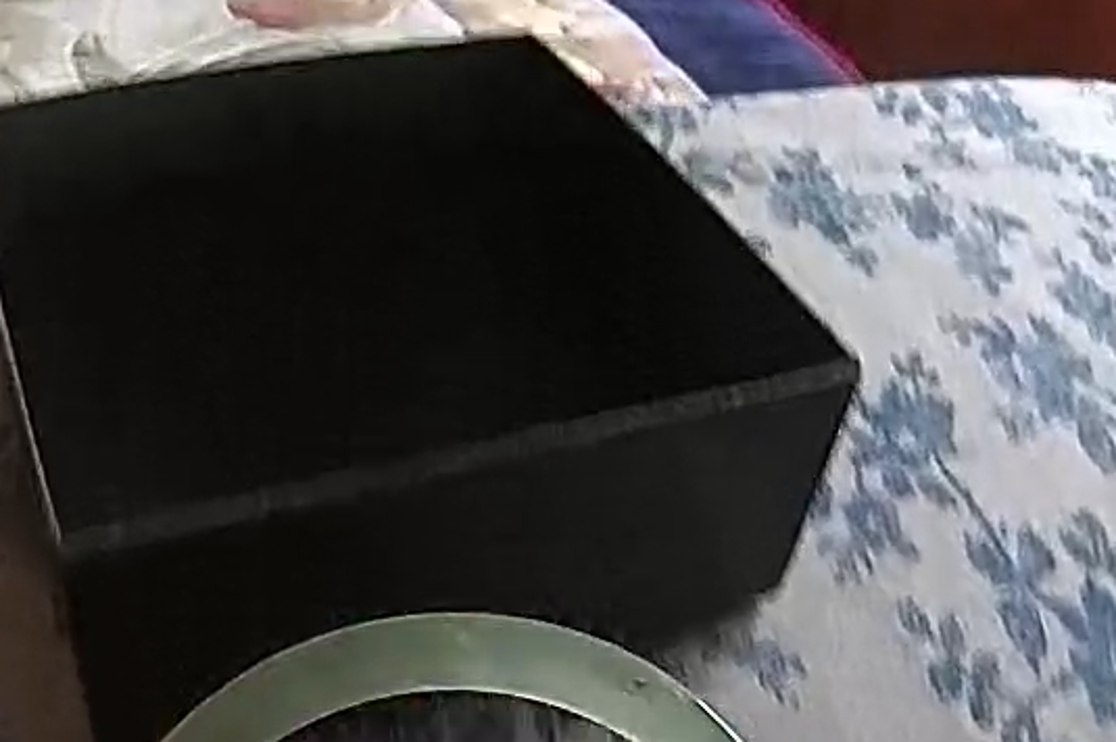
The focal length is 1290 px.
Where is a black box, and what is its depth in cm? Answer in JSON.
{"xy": [380, 332], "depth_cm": 28.8}
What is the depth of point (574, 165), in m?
0.266
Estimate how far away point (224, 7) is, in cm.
106.1
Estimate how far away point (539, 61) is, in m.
0.270
